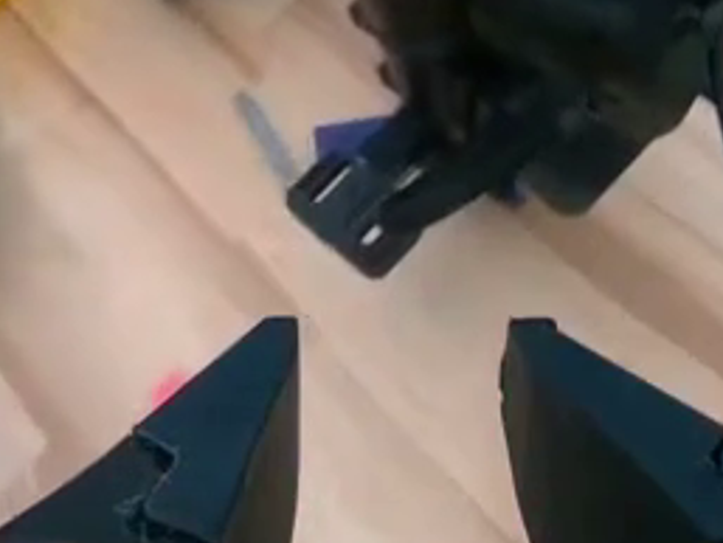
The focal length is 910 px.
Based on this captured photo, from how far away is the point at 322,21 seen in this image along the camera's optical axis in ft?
1.703

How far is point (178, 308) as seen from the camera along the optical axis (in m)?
0.481

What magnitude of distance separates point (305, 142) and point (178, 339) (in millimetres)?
125

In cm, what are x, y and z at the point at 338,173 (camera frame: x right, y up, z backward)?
(-1.0, 4.2, -38.8)

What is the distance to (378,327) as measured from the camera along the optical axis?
45.7 cm

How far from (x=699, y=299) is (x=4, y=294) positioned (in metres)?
0.363

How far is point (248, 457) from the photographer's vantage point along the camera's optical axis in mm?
72

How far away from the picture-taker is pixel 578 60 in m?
0.264

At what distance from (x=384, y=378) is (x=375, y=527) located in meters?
0.068

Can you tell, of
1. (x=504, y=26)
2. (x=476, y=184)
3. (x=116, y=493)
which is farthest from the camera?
(x=476, y=184)

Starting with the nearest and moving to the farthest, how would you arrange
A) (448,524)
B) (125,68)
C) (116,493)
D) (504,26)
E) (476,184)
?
(116,493)
(504,26)
(476,184)
(448,524)
(125,68)

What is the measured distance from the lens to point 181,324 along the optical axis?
0.477m

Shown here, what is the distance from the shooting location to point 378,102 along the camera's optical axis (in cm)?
49.5

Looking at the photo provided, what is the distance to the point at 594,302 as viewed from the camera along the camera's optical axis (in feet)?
1.440

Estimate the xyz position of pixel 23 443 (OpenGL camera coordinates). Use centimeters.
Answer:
(-17.5, -8.9, -47.5)

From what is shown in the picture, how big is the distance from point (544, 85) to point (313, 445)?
213 millimetres

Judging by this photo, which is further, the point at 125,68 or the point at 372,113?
the point at 125,68

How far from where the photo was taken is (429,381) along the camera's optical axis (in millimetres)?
443

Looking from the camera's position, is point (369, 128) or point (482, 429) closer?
point (482, 429)

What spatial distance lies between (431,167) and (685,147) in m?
0.151

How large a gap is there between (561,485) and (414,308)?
366mm

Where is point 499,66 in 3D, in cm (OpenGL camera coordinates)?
(4.8, 7.2, -31.8)

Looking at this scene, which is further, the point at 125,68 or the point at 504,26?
the point at 125,68
